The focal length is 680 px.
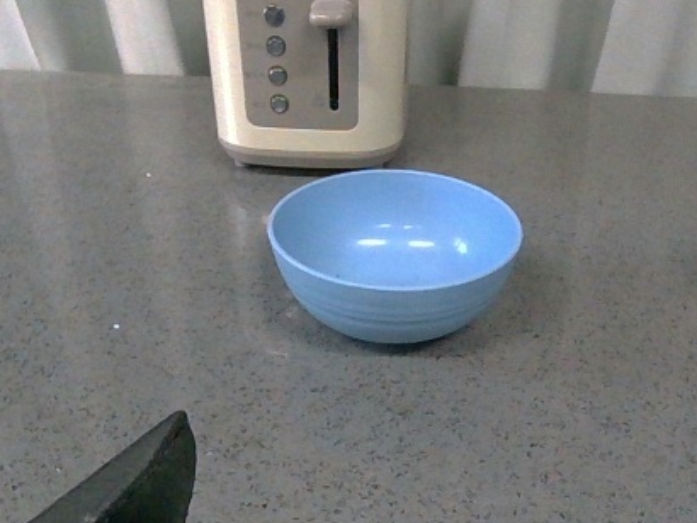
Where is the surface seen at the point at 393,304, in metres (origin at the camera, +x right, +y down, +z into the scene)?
(0.021, 0.020, 0.313)

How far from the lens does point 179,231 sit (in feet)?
1.566

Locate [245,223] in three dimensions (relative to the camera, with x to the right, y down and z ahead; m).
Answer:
(-0.071, -0.026, 0.488)

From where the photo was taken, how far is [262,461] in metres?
0.293

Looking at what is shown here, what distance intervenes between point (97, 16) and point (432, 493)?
719 millimetres

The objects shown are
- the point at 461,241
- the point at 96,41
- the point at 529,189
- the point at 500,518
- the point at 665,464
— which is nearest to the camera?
the point at 500,518

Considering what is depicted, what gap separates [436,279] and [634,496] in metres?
0.180

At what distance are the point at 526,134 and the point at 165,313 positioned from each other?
40.6cm

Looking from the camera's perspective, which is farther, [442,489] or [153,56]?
[153,56]

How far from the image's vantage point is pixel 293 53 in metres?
0.497

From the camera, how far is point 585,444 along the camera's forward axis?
0.296m

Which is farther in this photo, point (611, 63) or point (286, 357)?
point (611, 63)

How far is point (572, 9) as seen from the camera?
0.748 metres

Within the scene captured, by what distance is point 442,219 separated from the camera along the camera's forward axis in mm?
422

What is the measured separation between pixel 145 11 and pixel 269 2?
0.349 meters

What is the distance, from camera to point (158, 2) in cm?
77.2

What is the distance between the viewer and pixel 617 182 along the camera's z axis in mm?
551

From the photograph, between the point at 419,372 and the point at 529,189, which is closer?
the point at 419,372

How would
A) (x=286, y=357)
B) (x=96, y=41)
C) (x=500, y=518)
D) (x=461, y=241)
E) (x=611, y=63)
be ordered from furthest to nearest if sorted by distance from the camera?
(x=96, y=41) → (x=611, y=63) → (x=461, y=241) → (x=286, y=357) → (x=500, y=518)

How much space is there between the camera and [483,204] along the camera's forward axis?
1.299 feet

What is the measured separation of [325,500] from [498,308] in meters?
0.170

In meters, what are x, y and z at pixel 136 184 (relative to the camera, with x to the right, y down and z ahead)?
(-0.163, -0.059, 0.545)

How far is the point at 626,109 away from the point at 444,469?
1.893 feet
